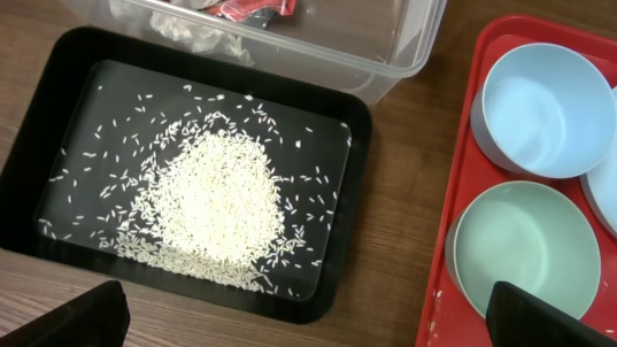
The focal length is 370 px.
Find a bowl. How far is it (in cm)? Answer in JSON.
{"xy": [544, 114], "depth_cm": 36.0}
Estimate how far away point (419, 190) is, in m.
0.345
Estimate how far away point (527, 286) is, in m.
0.330
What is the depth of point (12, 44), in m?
0.344
